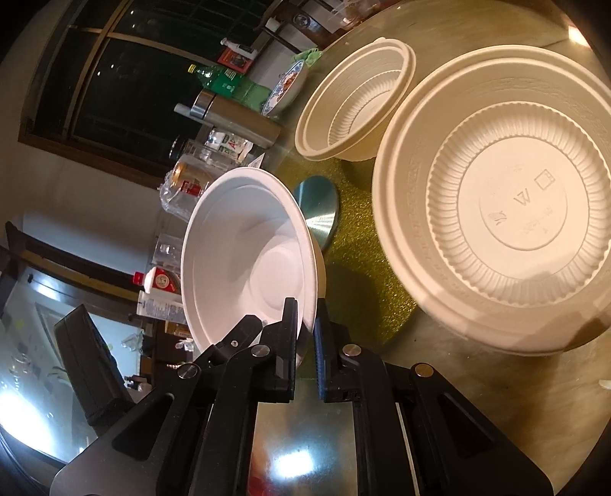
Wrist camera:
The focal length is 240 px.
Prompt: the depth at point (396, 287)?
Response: Approximately 15.3 centimetres.

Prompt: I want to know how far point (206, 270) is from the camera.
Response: Around 20.3 centimetres.

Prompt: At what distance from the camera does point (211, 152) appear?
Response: Maybe 50.6 centimetres.

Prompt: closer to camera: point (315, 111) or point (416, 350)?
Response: Point (416, 350) is the nearer one.

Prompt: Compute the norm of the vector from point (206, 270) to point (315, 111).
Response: Somewhere around 20.0 centimetres.

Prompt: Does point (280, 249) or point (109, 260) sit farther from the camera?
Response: Probably point (109, 260).

